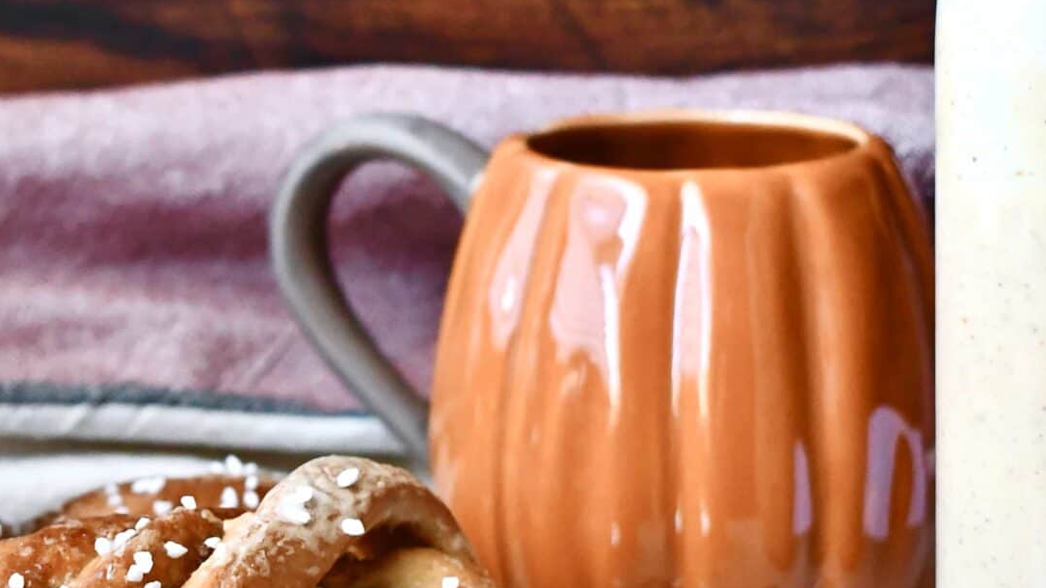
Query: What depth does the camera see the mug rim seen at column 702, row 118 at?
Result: 73 cm
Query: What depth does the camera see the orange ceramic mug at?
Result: 68 cm
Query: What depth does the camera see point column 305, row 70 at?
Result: 84 cm
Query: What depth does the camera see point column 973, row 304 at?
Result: 61 cm
